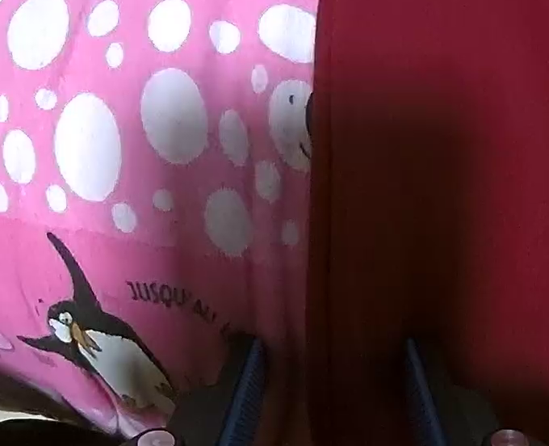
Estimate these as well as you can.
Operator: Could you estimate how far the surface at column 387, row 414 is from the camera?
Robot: 11 cm.
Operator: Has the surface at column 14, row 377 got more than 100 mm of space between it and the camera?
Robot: Yes.
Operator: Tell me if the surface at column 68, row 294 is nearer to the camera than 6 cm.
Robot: No.
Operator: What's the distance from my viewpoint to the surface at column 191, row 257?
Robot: 12 cm.
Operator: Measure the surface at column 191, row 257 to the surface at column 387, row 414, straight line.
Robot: 6 cm.
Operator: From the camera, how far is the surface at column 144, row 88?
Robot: 12 cm.
